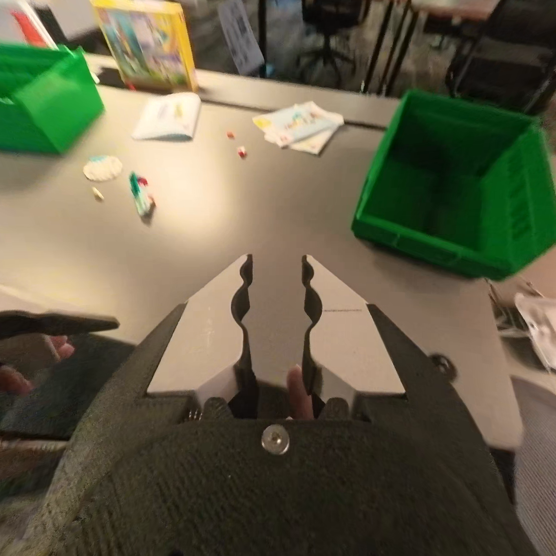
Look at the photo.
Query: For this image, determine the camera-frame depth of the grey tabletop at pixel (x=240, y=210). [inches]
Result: 15.6 in.
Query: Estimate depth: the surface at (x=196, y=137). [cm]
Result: 50.5 cm.
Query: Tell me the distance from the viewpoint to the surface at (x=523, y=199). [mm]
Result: 323 mm.
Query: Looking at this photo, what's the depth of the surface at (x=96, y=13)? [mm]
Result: 519 mm.
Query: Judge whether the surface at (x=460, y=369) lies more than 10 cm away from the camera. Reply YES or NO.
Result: YES.
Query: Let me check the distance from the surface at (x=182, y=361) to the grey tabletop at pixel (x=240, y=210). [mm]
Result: 354 mm.
